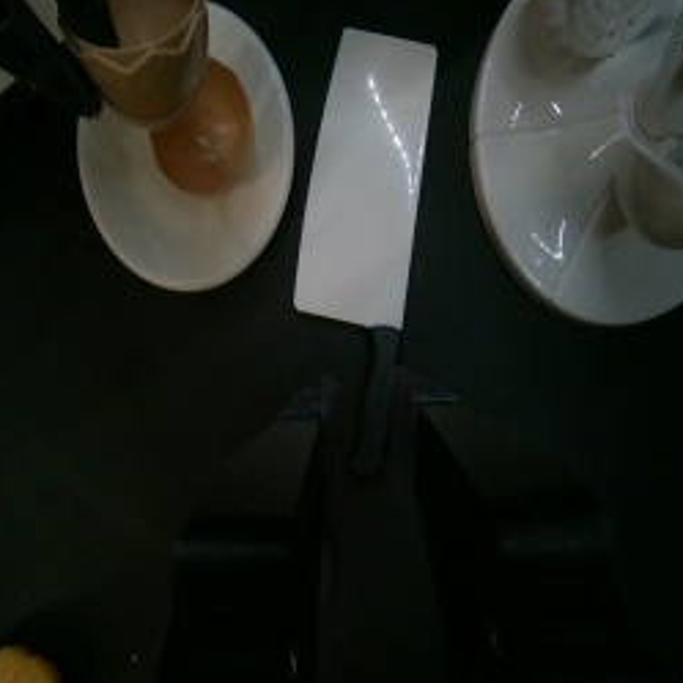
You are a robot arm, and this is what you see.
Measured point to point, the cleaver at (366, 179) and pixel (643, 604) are 21.3cm apart.
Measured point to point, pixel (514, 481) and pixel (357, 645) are 16.9cm apart.
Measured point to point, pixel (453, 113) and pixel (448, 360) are 9.1cm apart.
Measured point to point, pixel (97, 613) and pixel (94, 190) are 15.7cm apart.
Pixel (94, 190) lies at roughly 19.8cm from the camera.
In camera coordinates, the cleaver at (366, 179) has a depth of 20.8cm.
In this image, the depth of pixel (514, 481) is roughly 7.9cm.
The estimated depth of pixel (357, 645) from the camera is 21.6cm.
